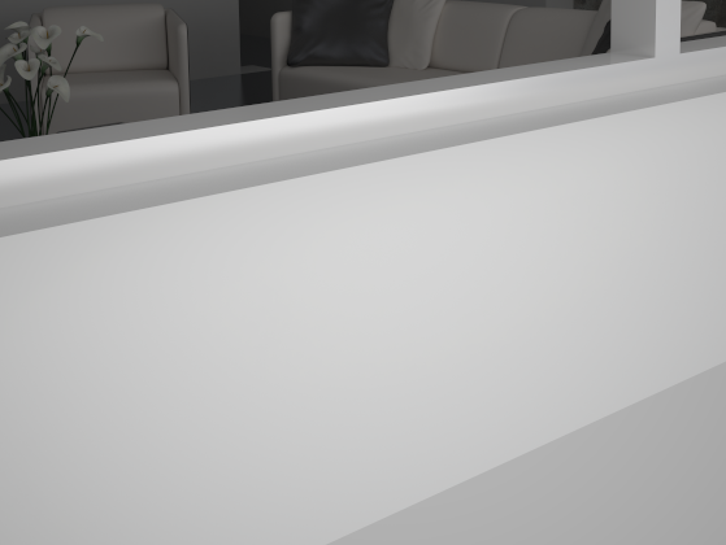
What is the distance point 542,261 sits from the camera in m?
2.59

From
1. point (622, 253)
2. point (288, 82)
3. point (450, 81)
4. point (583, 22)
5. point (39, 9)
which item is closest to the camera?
point (450, 81)

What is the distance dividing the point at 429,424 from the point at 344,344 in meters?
0.32

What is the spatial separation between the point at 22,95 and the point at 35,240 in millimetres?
5817

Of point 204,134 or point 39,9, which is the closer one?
point 204,134

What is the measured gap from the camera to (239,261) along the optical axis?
2070 millimetres

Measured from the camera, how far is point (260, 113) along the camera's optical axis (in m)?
1.69

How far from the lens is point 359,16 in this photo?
5.92 meters

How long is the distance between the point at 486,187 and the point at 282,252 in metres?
0.52

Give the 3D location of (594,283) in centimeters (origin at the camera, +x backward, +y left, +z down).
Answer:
(-272, -54, 2)

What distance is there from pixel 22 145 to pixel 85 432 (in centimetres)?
63

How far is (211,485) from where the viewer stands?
2153 mm

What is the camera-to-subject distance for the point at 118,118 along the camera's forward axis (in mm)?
5511

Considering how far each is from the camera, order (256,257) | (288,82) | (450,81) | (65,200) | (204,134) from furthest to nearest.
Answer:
(288,82) → (256,257) → (450,81) → (204,134) → (65,200)

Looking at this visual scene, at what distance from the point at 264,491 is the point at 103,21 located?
4268mm

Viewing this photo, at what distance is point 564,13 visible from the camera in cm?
532

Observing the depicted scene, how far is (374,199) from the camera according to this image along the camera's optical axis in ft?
7.33

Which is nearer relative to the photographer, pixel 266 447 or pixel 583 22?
pixel 266 447

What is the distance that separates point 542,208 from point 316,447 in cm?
72

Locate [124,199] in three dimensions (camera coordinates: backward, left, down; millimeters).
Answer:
(-1465, 303, -93)

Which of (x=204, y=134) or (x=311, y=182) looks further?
(x=311, y=182)

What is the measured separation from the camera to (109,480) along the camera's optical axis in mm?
2017

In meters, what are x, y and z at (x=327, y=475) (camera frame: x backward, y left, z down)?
(-2.33, 0.07, 0.38)
